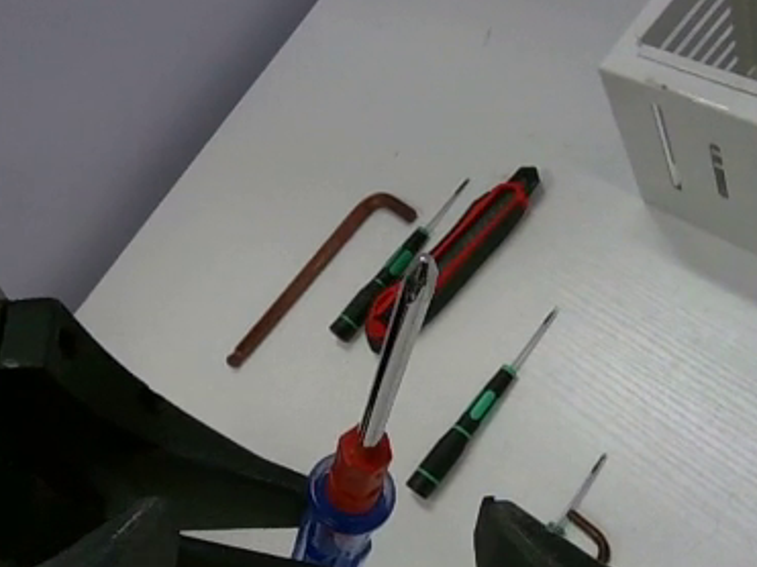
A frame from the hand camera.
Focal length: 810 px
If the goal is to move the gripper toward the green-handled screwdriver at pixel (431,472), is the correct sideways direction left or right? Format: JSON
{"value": "right"}

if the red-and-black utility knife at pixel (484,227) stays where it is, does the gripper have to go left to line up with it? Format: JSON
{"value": false}

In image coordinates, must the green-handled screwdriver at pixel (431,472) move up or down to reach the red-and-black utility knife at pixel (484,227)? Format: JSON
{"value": "up"}

